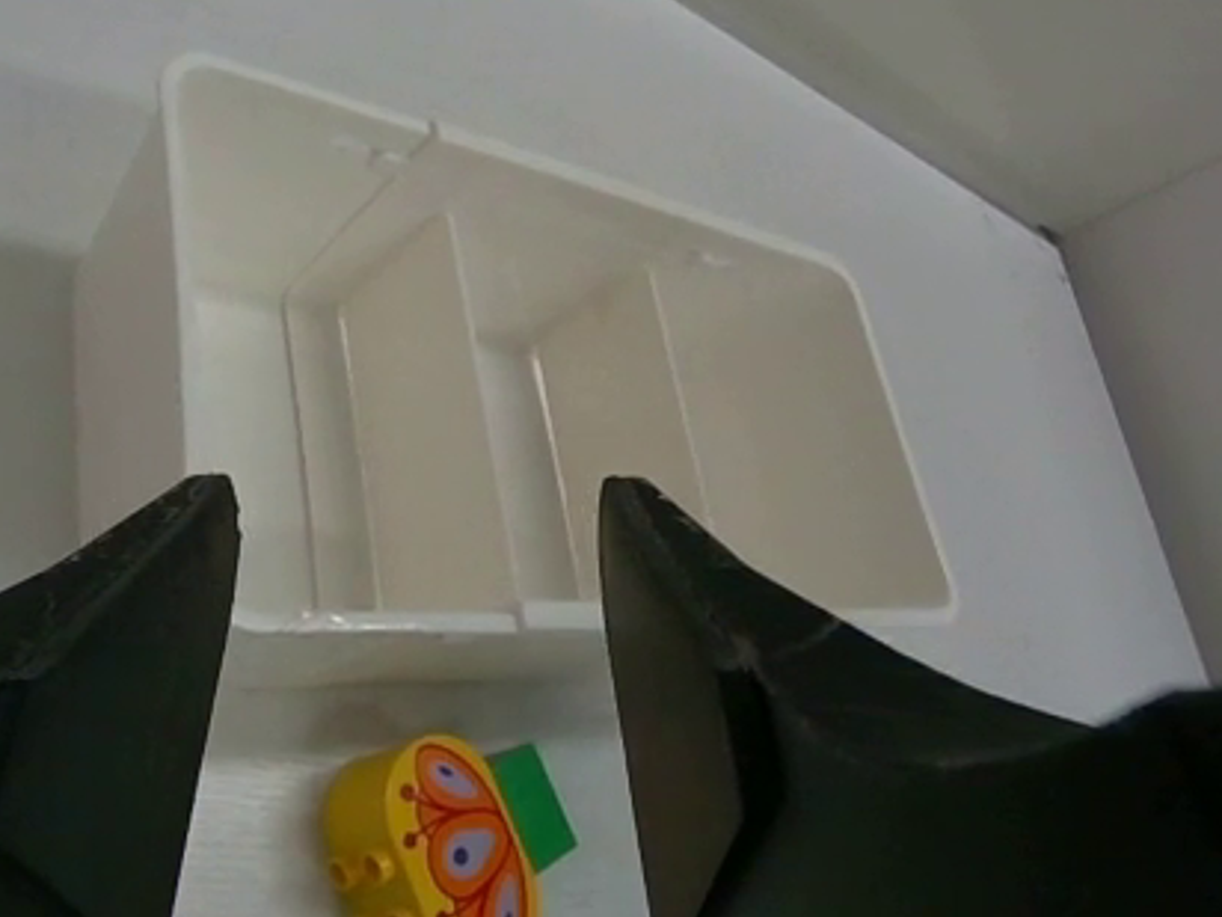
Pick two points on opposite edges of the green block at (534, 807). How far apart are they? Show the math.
Physical span ≈ 3.1 cm
Endpoints: (510, 752), (557, 858)
Apparent span = √((557 − 510)² + (858 − 752)²) = 116 px
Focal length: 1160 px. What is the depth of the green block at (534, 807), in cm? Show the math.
Distance from the camera = focal length × physical span ÷ apparent span = 1160 × 3.1 ÷ 116 = 31.0 cm
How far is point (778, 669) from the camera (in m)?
0.083
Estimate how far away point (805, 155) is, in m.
0.676
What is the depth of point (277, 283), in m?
0.371
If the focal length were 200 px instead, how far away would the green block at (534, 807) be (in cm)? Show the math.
Distance from the camera = focal length × physical span ÷ apparent span = 200 × 3.1 ÷ 116 = 5.3 cm
